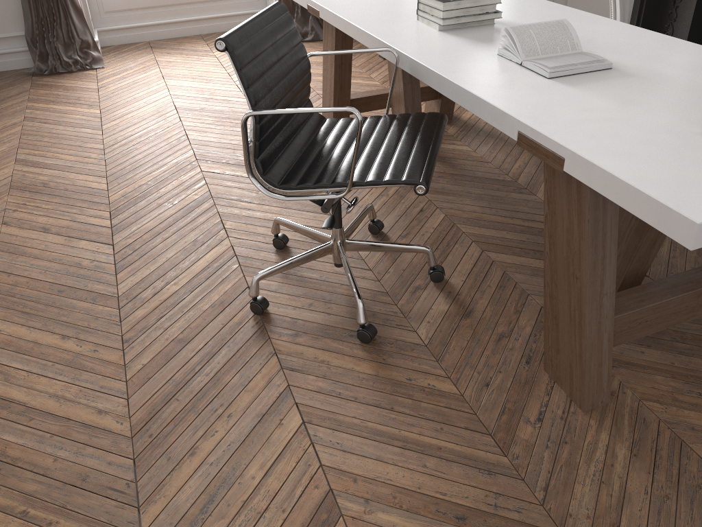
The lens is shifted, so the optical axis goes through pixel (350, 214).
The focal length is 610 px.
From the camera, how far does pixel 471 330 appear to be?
195cm

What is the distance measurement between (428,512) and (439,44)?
4.80 ft

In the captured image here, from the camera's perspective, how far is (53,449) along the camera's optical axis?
160 cm

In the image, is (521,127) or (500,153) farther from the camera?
(500,153)

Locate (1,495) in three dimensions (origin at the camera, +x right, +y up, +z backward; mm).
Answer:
(-859, -692, -1491)

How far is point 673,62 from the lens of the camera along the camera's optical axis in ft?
6.06

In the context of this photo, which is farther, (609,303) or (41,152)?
(41,152)

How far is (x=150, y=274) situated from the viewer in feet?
7.45

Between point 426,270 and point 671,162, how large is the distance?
1.08 meters

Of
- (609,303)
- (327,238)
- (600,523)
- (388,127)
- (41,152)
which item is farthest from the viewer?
(41,152)

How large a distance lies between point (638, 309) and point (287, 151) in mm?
1119

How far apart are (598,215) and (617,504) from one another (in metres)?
0.68

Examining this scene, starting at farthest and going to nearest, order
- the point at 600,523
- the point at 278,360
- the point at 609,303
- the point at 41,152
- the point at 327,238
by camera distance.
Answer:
1. the point at 41,152
2. the point at 327,238
3. the point at 278,360
4. the point at 609,303
5. the point at 600,523

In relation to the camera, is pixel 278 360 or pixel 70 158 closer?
pixel 278 360

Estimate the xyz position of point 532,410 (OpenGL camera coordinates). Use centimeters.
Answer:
(50, -54, -166)

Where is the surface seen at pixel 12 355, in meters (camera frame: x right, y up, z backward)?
(-1.07, -0.45, -1.92)

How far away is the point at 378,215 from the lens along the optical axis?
2.58 metres

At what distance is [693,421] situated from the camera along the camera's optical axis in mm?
1612

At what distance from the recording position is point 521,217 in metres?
2.53

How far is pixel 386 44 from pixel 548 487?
1.47 metres

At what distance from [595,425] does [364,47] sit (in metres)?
3.76

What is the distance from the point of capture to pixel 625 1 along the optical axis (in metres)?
3.37

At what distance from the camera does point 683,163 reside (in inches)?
49.8
